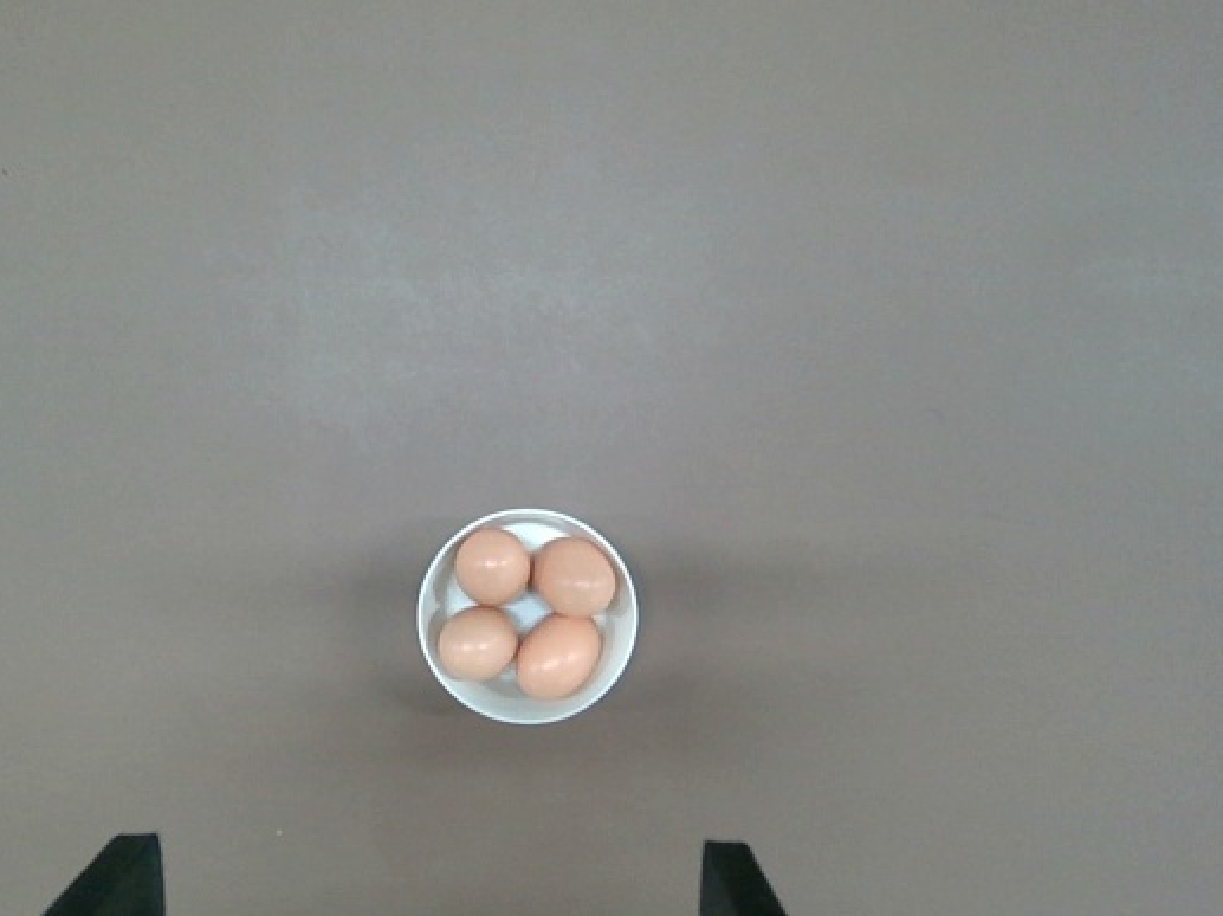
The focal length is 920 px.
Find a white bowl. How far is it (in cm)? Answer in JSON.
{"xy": [497, 699], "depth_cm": 50.7}
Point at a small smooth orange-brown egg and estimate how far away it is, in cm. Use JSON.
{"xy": [559, 652], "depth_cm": 49.6}
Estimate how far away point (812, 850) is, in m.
0.56
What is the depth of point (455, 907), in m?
0.57
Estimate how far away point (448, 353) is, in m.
0.53
